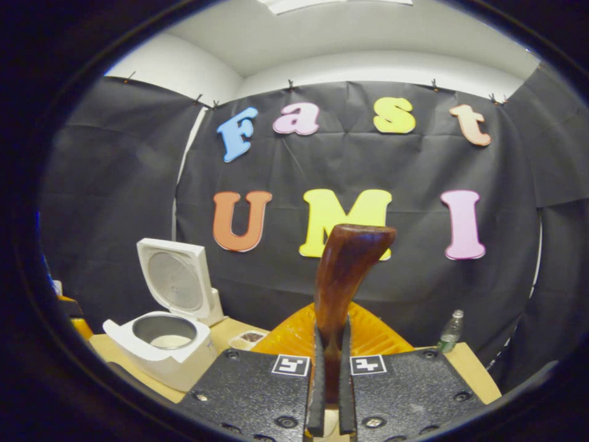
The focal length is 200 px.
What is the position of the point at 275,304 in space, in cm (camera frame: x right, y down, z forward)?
(-9.5, 39.7, 76.5)

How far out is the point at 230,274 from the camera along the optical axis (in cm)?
83.6

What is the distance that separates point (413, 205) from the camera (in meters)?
0.651

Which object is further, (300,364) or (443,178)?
(443,178)

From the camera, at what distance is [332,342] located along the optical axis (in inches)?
3.54

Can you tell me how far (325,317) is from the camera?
9.4 centimetres

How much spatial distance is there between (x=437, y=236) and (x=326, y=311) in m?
0.710

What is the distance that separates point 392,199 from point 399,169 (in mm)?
147

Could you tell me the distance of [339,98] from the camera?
2.612ft

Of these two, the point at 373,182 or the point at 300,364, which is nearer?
the point at 300,364

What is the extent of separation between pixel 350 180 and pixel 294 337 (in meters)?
0.751

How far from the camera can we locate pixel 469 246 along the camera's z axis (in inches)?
20.64

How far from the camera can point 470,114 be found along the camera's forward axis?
538 millimetres

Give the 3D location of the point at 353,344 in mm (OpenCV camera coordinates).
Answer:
(26, 71, 78)

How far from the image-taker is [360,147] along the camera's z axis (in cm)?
75.0

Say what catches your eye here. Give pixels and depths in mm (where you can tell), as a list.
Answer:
- green bottle [451, 331]: 337 mm
- rice cooker [161, 347]

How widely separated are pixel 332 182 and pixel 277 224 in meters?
0.299

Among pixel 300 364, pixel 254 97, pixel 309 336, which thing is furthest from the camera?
pixel 254 97
